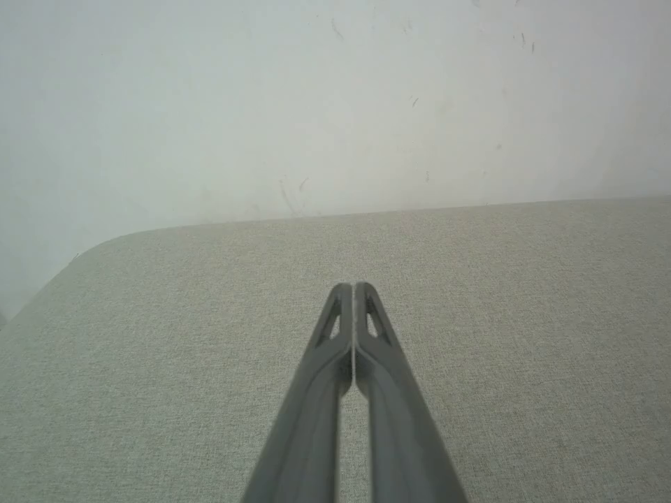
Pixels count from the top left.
### how far away is point (x=515, y=151) from the camera in this shot
In centimetres, please.
I'd say 57.1 centimeters.

### Checking: how far is point (x=140, y=338) from my camera right now (centimetres)?
32.2 centimeters.

### What's the z-distance of point (x=15, y=434) from the camera (centimetres)?
Roughly 26.2 centimeters from the viewpoint.

### Distance from camera: which is greater, point (x=154, y=22) or point (x=263, y=360)?
That would be point (x=154, y=22).

### Not the pixel distance, the real one: how far is point (x=140, y=338) from point (x=6, y=279) (centimetres)?
Roughly 68.4 centimeters in a straight line.

### How far is point (x=409, y=229) from me, looking through this camera (centimetres)?
I'd estimate 40.4 centimeters.

### How far back from the lens is point (x=6, y=279) (centimetres)?
Somewhere near 76.3 centimeters.

